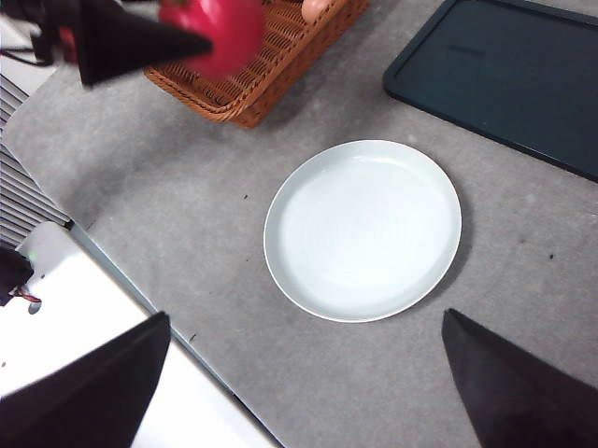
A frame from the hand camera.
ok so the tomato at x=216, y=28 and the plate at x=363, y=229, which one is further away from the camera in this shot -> plate
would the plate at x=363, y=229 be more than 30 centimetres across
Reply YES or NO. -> NO
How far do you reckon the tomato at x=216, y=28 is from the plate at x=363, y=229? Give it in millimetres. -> 214
